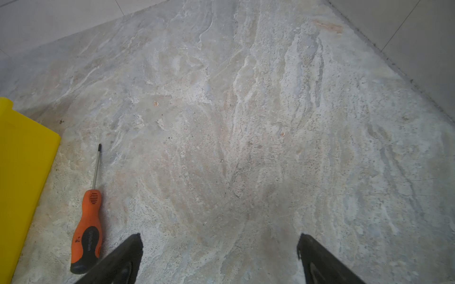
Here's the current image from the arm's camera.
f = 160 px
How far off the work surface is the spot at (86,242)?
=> 0.7 in
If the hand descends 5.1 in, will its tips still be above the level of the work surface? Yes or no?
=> no
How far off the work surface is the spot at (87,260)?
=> 0.6 in
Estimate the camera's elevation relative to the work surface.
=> 7.2 in
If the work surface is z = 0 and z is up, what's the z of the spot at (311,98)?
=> 0.0 in
